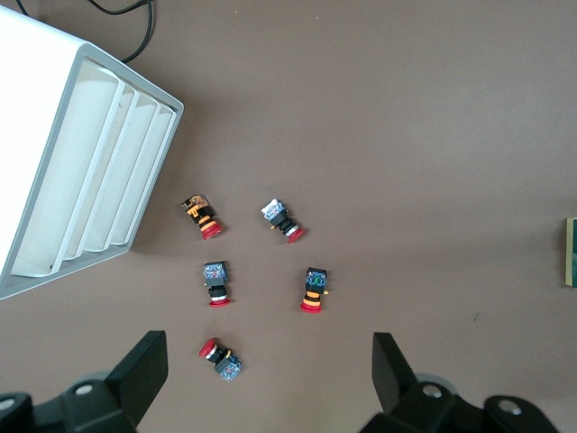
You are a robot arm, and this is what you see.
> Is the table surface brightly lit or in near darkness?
Fairly well lit, with soft shadows
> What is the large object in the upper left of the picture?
A white bin with ridges inside
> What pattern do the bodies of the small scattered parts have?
They have bands of different colors along their length, ending in a red cap.
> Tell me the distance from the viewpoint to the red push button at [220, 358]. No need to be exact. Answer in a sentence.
The red push button at [220, 358] sits 64 centimetres from the camera.
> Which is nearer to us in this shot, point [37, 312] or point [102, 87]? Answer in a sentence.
In the depth comparison of point [37, 312] and point [102, 87], the closer one is point [102, 87].
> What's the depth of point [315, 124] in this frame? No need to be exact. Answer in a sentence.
The range from the camera to point [315, 124] is 61 centimetres.
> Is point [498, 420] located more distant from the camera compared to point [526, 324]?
No.
